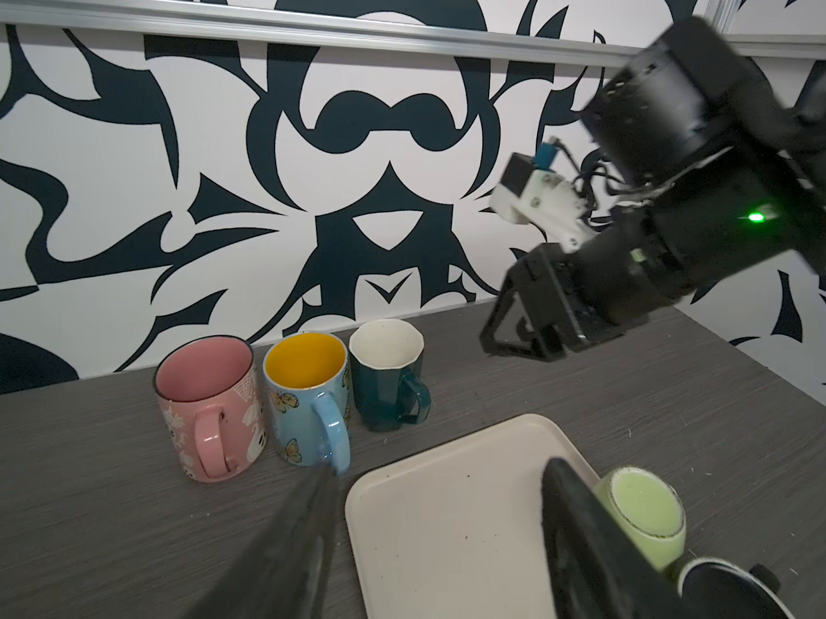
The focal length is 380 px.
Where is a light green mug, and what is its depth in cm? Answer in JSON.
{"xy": [641, 500], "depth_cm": 31.0}
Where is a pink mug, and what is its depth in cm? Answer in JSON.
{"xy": [206, 381], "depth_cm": 40.3}
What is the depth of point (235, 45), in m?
0.438
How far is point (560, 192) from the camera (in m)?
0.280
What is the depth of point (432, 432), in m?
0.471
